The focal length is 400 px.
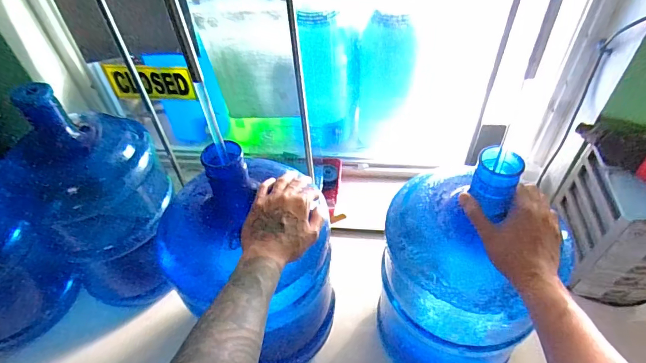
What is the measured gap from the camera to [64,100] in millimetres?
979

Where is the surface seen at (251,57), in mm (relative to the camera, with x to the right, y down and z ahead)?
(-164, -287, 916)

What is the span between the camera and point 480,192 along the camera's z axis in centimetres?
48.5

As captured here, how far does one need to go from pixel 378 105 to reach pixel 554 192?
48.1cm

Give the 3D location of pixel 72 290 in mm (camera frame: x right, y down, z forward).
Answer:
(-530, 231, 854)

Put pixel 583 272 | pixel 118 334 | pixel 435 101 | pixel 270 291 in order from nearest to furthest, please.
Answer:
pixel 270 291 → pixel 583 272 → pixel 118 334 → pixel 435 101

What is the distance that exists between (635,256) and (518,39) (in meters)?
0.510

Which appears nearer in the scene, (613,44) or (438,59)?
(613,44)

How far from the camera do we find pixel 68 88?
3.211 feet

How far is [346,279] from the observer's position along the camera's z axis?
0.934 m

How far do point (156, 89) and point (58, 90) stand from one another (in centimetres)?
21.5

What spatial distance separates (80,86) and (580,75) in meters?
1.162

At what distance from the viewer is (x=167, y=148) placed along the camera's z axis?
2.827 ft

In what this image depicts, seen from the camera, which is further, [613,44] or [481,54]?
[481,54]

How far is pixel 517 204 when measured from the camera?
0.472m

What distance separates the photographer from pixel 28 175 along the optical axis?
0.701 metres

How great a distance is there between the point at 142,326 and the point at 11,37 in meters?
0.670

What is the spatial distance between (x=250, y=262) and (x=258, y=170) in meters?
0.206

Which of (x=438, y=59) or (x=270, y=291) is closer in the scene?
(x=270, y=291)

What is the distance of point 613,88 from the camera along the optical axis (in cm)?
72.4

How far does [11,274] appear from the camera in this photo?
2.532ft

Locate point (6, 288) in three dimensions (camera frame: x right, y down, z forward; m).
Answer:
(-0.610, 0.207, 0.779)

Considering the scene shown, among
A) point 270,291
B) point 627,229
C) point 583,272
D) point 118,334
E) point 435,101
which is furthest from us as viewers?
point 435,101
